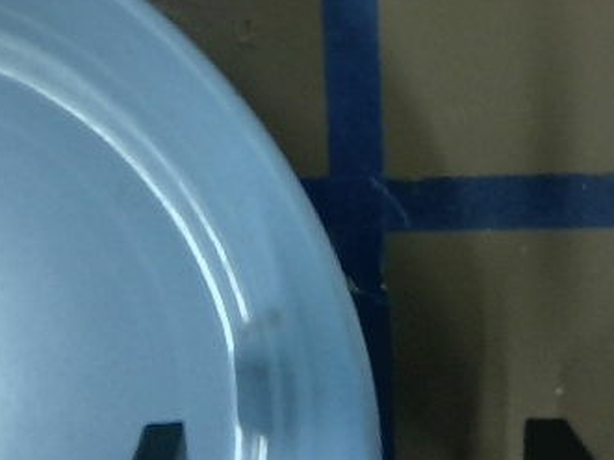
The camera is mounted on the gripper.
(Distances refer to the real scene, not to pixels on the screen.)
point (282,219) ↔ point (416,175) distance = 32 mm.
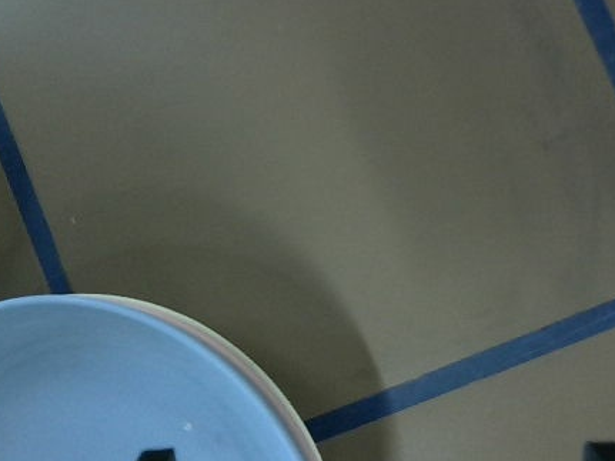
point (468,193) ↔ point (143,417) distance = 160 mm.
